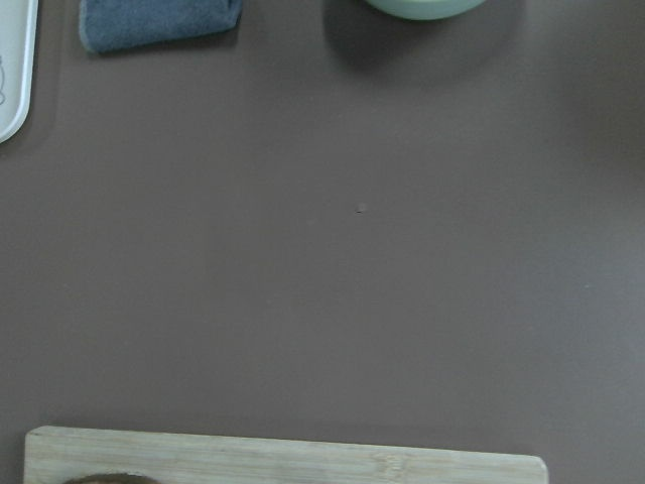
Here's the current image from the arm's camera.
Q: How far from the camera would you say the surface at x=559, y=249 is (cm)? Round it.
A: 27cm
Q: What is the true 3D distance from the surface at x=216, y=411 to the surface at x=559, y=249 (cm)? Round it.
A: 23cm
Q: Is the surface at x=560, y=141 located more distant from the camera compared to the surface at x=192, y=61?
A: no
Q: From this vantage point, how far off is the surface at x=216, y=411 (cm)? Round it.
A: 29cm
